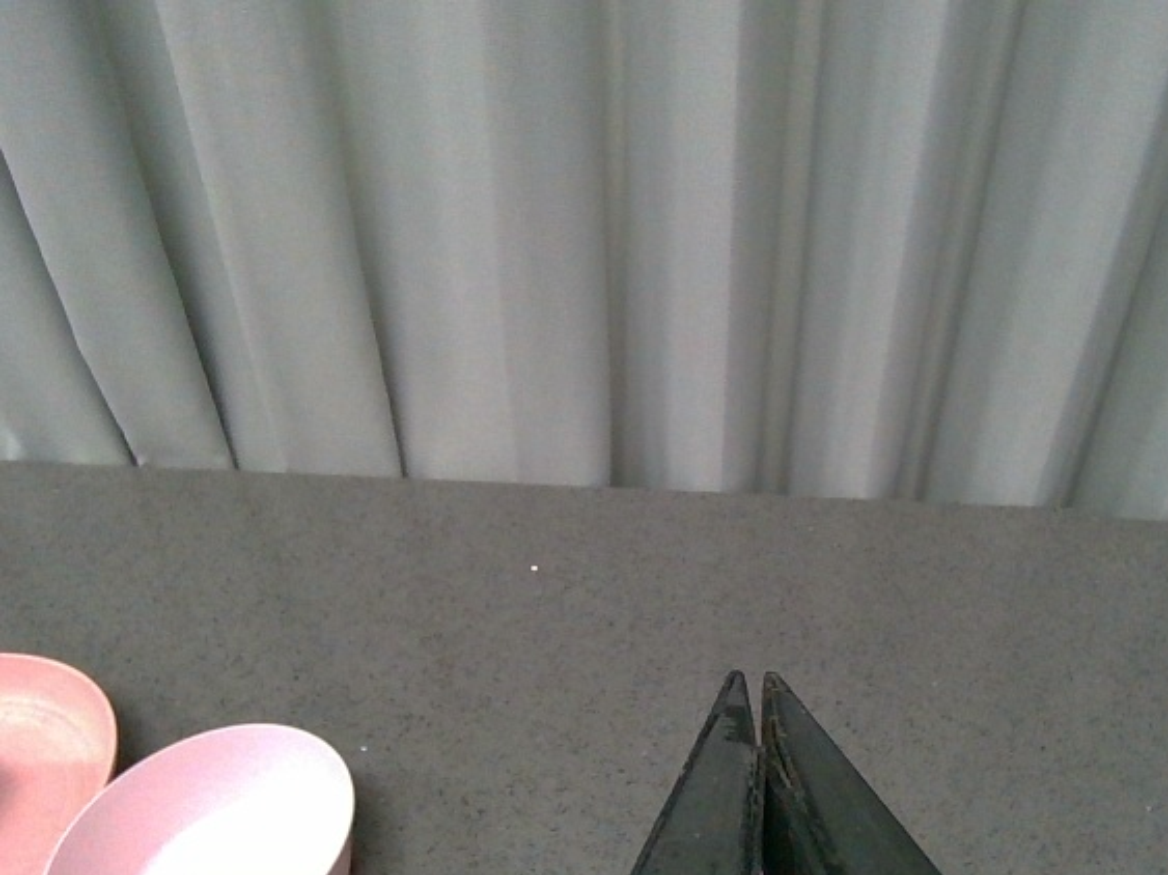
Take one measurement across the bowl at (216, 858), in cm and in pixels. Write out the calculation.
Actual size ≈ 12.4 cm
Endpoints: (56, 849), (348, 866)
Size in the image = √((348 - 56)² + (866 - 849)²) = 292 px
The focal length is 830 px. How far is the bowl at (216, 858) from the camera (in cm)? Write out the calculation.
Distance from the camera = focal length × actual size / size in the image = 830 × 12.4 / 292 = 35.2 cm
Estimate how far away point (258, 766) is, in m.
0.404
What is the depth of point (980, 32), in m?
0.521
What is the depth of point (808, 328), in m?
0.642
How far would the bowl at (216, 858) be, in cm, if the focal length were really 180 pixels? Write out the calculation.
Distance from the camera = focal length × actual size / size in the image = 180 × 12.4 / 292 = 7.6 cm
